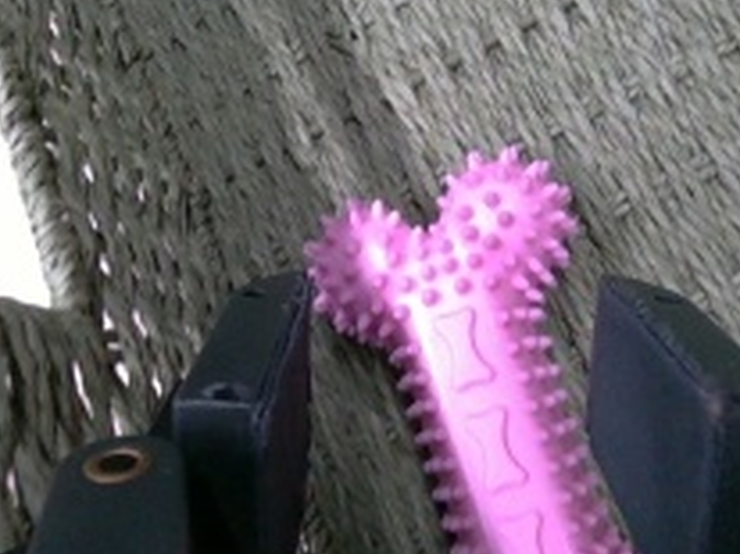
Q1. Is it point (552, 448) or point (398, 427) that's closer to the camera?
A1. point (552, 448)

Q2. between point (44, 1) and point (69, 269) which is further from camera
A2. point (44, 1)

Q3. What depth would a depth sensor at the camera report for point (663, 180)? Use cm.
A3. 17.4

Q4. Could you tell me how far apart point (738, 116) and point (44, 1) really are? Use cm.
A4. 15.5

Q5. i need the depth for point (738, 116)
Use cm.
A5. 17.1

Q6. how far between point (69, 269) and point (663, 180)
Use cm.
A6. 12.6

Q7. how far is it point (398, 427) to point (552, 448)
Use cm.
A7. 4.9

Q8. How far is point (41, 219) from me, looking through this camera? Use cm.
A8. 13.5

